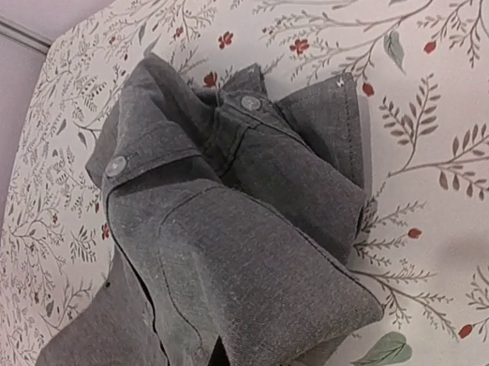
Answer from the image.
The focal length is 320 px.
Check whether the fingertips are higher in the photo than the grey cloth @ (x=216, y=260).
No.
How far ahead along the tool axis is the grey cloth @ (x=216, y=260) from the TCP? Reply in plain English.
Only counting the approach direction, the grey cloth @ (x=216, y=260) is forward of the fingertip plane by 2.0 cm.
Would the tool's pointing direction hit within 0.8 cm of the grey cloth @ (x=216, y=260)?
no
